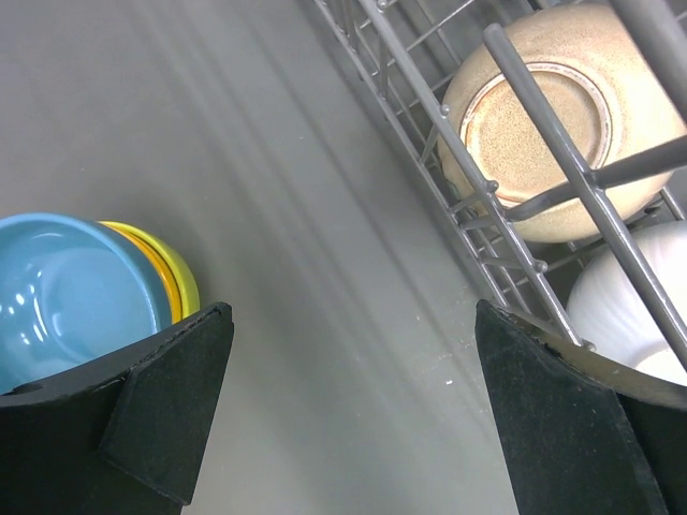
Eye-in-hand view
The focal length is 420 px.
farthest of the spot at x=363, y=468 and the spot at x=522, y=150:
The spot at x=363, y=468
farthest of the spot at x=117, y=402 and the spot at x=437, y=18:
The spot at x=437, y=18
farthest of the spot at x=114, y=181 and the spot at x=597, y=130:
The spot at x=114, y=181
viewer distance to the spot at x=619, y=269:
195 mm
estimated 3D distance, the spot at x=363, y=468 to the spot at x=619, y=269:
214 mm
the spot at x=117, y=402 → the spot at x=597, y=130 length:
180 mm
the spot at x=522, y=150 distance from the spot at x=114, y=181:
290 mm
